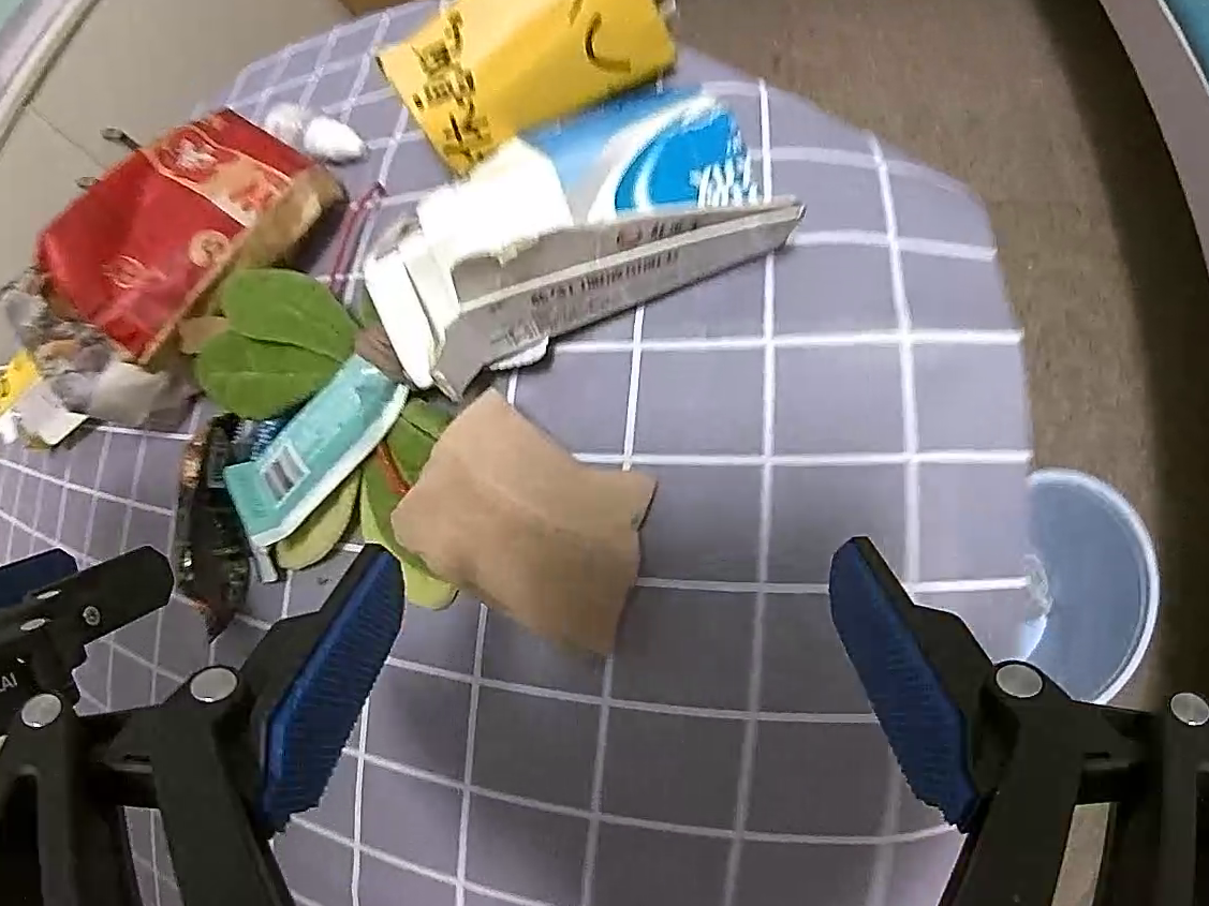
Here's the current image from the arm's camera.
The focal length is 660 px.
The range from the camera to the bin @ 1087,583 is 584 millimeters.
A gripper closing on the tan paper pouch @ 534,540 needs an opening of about 62 millimeters.
